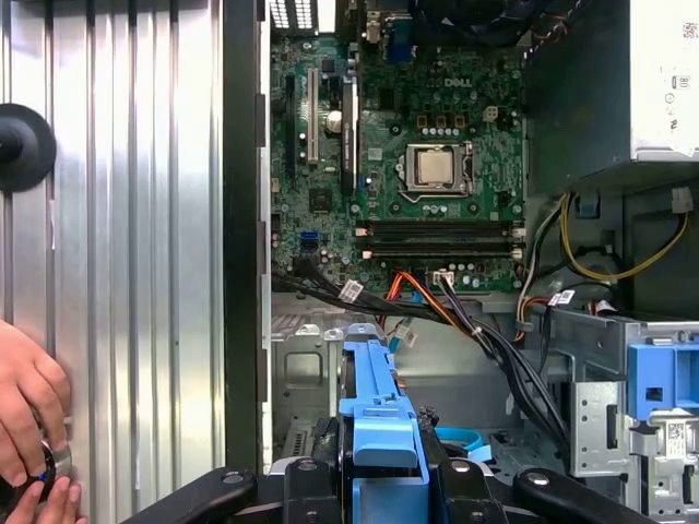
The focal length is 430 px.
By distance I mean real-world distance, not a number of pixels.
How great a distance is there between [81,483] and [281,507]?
1.416 ft

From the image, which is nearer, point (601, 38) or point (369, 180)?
point (601, 38)

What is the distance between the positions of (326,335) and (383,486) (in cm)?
16.0

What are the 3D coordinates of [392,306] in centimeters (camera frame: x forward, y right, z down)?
(34.4, 3.4, 3.1)

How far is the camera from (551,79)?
380mm

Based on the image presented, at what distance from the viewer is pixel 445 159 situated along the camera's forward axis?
1.341ft

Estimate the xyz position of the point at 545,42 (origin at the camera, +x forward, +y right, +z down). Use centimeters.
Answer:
(38.5, 17.6, -20.3)

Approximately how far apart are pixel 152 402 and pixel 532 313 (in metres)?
0.370

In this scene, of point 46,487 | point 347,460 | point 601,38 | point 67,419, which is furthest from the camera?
point 67,419

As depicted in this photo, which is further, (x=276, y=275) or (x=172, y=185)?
(x=172, y=185)

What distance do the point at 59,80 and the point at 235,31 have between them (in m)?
0.274

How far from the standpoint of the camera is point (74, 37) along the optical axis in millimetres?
415

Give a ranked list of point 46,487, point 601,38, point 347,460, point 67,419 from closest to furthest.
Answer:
point 347,460
point 601,38
point 46,487
point 67,419

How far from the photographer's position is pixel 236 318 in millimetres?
250

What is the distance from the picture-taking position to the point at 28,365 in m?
0.389

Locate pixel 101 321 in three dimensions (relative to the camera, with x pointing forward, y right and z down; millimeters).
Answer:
(418, -243, 53)

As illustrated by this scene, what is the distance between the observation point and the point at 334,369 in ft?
1.384

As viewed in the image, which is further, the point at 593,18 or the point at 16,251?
the point at 16,251

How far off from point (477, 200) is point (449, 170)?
0.130 feet

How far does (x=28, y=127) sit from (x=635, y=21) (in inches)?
19.95

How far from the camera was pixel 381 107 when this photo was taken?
16.14 inches

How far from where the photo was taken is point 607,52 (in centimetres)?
30.0

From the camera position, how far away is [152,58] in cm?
41.8
